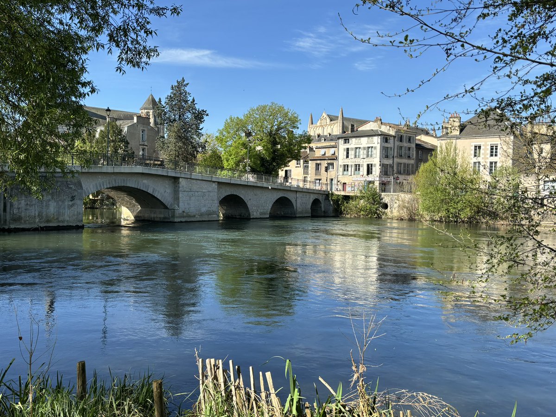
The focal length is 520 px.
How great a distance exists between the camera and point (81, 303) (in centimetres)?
1143

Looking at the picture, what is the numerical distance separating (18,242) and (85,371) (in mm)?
20230

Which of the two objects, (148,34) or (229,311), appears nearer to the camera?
(148,34)

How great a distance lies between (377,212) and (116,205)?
3103cm

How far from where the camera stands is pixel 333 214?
5922 cm

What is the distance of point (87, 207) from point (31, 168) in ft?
181

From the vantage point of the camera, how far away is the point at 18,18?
26.3ft

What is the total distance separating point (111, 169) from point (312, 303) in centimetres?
2333

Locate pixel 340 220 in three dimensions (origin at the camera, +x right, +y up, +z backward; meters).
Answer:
(5.95, -1.16, -48.88)

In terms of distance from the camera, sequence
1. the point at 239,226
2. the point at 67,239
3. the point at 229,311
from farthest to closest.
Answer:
the point at 239,226, the point at 67,239, the point at 229,311

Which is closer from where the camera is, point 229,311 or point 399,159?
point 229,311

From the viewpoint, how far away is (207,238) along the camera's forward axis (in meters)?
27.5

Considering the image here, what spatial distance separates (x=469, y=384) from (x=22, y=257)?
16147mm

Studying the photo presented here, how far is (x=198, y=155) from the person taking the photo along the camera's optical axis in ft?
239

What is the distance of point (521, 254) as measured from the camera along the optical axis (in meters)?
5.12

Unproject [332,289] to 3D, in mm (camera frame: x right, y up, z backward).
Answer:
(1457, -2176, -13805)

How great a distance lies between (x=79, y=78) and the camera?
33.0 ft

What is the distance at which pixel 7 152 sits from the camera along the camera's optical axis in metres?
9.09

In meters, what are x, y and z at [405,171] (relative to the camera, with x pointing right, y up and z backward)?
(17.64, 5.11, -71.56)

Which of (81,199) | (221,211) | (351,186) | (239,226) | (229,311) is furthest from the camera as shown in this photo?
(351,186)

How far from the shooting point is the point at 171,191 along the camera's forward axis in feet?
126

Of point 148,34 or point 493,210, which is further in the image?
point 148,34

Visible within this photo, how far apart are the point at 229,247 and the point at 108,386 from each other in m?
17.0
